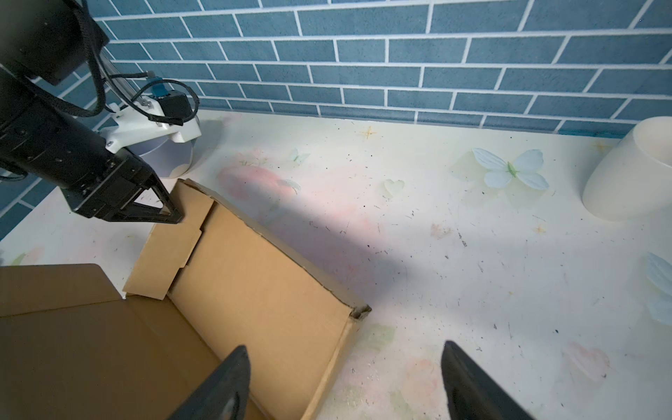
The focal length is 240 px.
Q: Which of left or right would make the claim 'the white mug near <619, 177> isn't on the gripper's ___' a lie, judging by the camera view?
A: right
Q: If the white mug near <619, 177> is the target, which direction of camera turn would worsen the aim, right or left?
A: left
